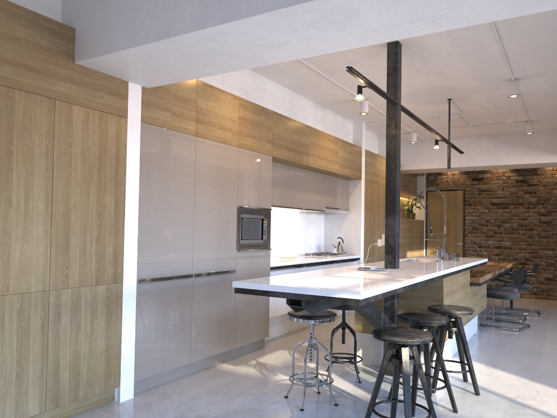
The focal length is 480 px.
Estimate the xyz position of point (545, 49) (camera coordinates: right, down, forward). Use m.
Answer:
(2.37, -1.48, 4.28)

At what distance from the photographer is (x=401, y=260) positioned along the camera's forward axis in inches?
215

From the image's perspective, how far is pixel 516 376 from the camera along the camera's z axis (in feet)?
13.6

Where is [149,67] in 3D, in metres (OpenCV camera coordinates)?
(-0.83, -0.96, 3.10)

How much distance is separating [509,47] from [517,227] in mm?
6007

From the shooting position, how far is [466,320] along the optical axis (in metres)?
4.98

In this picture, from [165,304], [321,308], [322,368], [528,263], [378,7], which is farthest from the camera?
[528,263]

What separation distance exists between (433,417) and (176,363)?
1.99 m

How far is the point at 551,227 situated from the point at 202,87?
7.75 metres

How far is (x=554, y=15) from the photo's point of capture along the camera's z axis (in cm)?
362

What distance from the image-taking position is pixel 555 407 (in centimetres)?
341

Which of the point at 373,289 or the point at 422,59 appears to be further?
the point at 422,59

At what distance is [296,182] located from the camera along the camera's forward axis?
19.4ft

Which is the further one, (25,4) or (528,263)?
(528,263)

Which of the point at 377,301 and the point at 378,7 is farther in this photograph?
the point at 377,301

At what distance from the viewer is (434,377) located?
3510 mm

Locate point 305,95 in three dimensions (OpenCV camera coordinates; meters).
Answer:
(0.34, -1.47, 5.89)

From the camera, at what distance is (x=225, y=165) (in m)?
4.38

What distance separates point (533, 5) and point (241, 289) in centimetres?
207

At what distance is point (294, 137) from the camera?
546 centimetres

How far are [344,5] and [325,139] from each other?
3951 mm

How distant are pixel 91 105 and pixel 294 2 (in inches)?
63.8

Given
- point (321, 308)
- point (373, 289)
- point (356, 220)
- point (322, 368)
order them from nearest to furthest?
point (373, 289) → point (321, 308) → point (322, 368) → point (356, 220)
